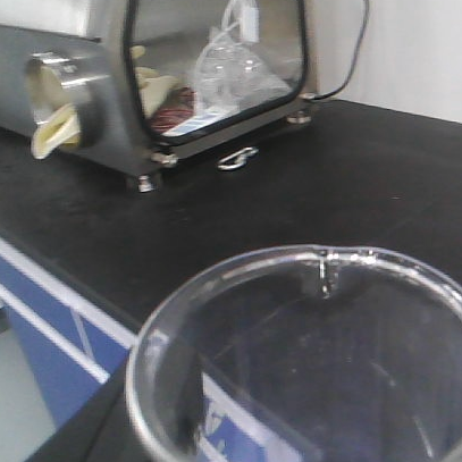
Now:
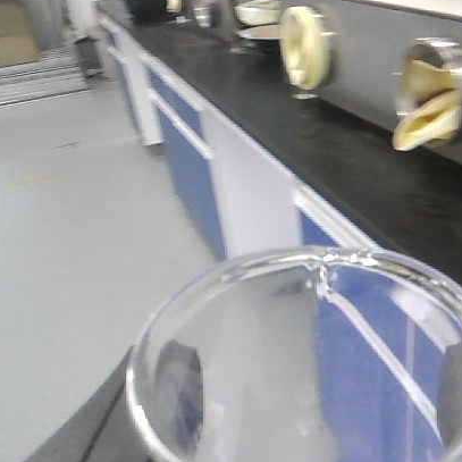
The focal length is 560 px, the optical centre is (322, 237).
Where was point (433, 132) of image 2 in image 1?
[60, 138]
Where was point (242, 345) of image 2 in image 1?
out of view
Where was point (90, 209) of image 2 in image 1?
out of view
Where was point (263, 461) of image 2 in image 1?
out of view
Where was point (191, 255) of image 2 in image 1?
out of view
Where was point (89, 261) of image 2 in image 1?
out of view
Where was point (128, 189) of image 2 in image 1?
out of view
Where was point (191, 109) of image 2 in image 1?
out of view
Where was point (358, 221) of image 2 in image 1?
out of view
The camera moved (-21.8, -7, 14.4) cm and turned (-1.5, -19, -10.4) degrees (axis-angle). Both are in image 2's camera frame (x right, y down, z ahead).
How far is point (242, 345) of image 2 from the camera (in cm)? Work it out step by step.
In image 1: out of view, so can't triangulate
Estimated depth ~ 11.3 cm
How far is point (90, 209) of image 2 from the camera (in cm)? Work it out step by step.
In image 1: out of view, so can't triangulate
Estimated depth ~ 259.9 cm
